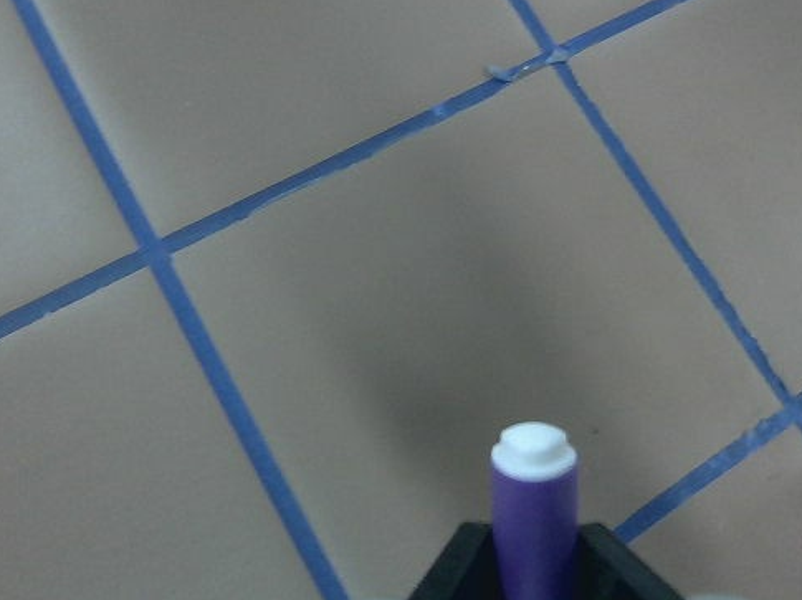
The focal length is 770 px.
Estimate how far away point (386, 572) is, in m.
0.353
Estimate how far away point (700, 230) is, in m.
0.429
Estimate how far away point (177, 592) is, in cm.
33.8
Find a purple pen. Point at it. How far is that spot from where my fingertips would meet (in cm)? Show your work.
Where the fingertips would meet: pixel (530, 562), depth ≈ 16.0 cm
Purple pen: pixel (534, 458), depth ≈ 13.3 cm
Forward = object depth - fingertip depth = 13.3 - 16.0 = -2.7 cm
Right of the fingertips ≈ -0.1 cm
Down from the fingertips ≈ -2.8 cm
Straight-line distance = √(forward² + right² + down²) = √((-2.7)² + (-0.1)² + (-2.8)²) = 3.9 cm
